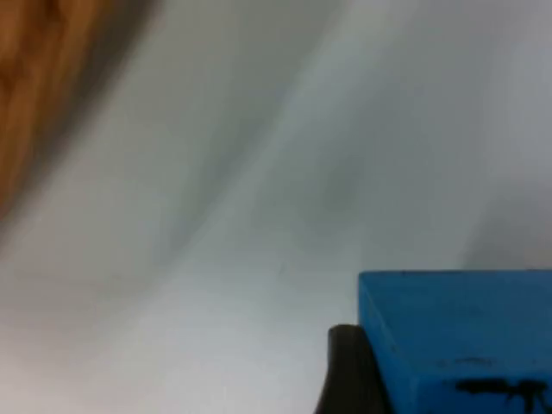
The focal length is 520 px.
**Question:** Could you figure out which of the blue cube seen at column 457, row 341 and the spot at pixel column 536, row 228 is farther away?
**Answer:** The spot at pixel column 536, row 228, by depth.

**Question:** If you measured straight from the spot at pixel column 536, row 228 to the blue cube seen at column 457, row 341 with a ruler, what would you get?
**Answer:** roughly 113 mm

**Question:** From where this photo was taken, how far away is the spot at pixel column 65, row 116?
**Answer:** The spot at pixel column 65, row 116 sits about 172 mm away.

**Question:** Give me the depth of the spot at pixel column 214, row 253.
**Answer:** It's about 179 mm away.

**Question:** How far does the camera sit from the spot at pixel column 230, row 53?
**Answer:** 170 mm from the camera.

